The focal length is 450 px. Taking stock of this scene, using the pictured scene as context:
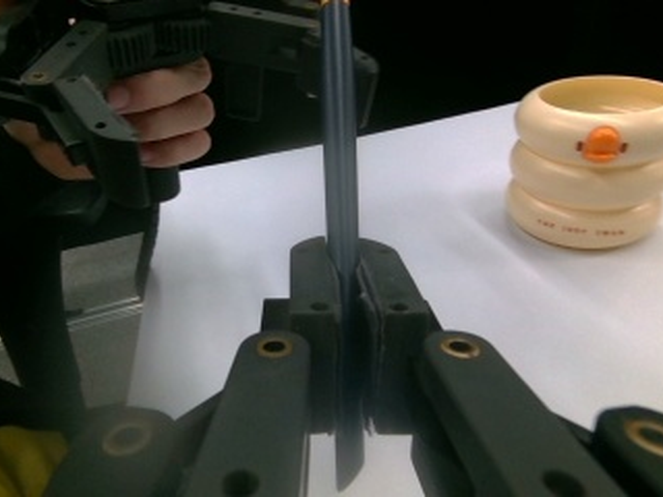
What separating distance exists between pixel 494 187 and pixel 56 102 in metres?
0.373

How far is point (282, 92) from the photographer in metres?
0.849

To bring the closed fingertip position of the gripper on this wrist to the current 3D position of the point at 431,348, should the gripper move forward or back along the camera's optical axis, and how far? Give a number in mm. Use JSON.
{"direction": "back", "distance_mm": 42}

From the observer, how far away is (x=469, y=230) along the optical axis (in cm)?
37.0

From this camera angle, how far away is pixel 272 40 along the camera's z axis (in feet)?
0.597

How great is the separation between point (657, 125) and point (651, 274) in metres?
0.095

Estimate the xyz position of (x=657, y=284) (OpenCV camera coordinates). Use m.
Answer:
(0.206, 0.023, 0.298)

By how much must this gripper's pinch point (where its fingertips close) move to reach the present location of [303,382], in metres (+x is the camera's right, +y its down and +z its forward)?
(-0.005, 0.012, -0.050)

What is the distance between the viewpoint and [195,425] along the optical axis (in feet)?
0.203

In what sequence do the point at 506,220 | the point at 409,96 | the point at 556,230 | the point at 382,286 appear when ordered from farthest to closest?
the point at 409,96 → the point at 506,220 → the point at 556,230 → the point at 382,286

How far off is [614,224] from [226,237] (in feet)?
0.981

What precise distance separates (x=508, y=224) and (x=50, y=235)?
406 millimetres

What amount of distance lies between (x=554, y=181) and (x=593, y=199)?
0.087 feet

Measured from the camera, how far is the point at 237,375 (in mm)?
64

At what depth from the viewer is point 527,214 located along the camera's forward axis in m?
0.344

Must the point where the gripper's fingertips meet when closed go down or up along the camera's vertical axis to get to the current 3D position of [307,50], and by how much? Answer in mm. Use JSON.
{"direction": "up", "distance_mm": 86}

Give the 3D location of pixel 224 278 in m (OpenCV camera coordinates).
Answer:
(-0.085, 0.024, 0.354)

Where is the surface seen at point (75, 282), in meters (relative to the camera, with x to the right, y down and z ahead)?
(-0.918, 0.123, 1.548)

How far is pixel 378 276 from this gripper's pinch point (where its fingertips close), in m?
0.025

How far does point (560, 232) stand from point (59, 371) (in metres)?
0.513

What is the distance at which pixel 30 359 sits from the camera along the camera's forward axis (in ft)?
1.511

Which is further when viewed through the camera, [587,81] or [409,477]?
[587,81]

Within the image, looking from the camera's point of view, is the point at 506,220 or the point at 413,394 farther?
the point at 506,220

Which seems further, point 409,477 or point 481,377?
point 409,477

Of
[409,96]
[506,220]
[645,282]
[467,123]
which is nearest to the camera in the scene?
[645,282]

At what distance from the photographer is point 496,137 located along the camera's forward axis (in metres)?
0.516

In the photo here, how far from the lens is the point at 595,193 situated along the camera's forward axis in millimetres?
302
